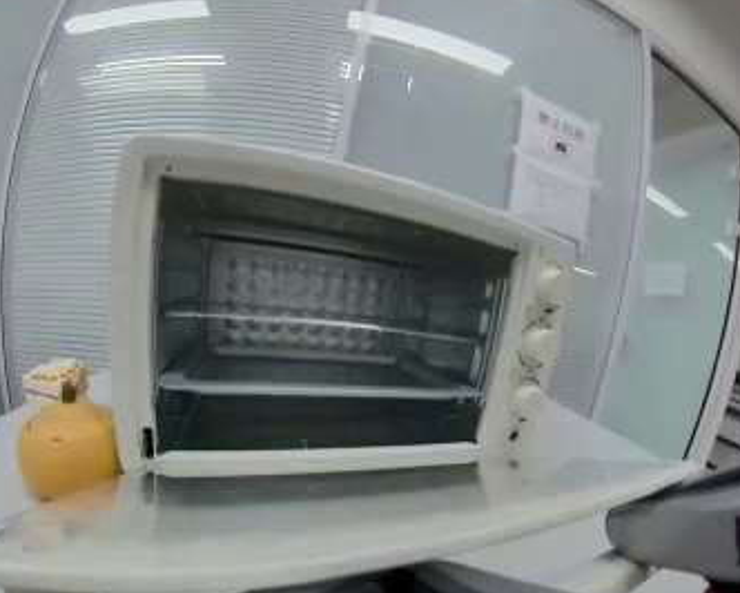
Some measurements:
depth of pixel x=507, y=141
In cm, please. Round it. 102 centimetres.
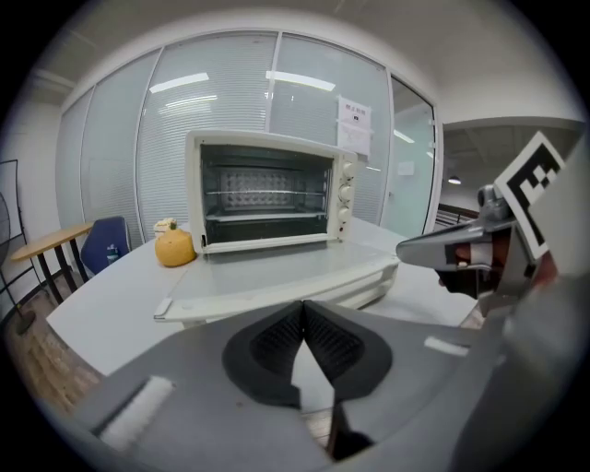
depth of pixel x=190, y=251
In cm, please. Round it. 25 centimetres.
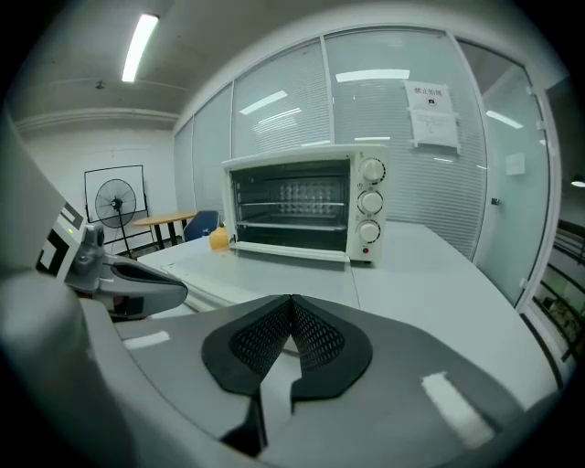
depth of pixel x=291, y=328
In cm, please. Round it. 10 centimetres.
